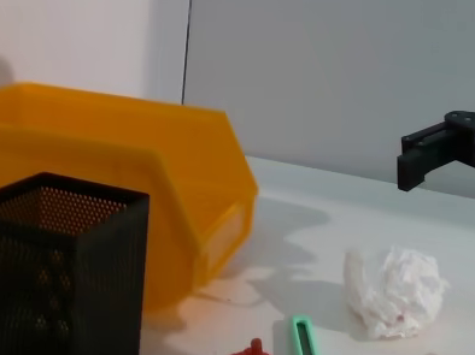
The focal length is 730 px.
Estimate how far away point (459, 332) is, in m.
0.532
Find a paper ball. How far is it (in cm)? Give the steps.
Position in the image: (396, 289)
Opposite edges: (345, 295), (445, 289)
Apparent size = √((445 − 345)² + (295 − 289)²) = 100 px
Real size ≈ 7.1 cm
Depth = focal length × real size / apparent size = 730 × 7.1 / 100 = 51.8 cm
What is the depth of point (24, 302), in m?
0.362
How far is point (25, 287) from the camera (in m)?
0.361
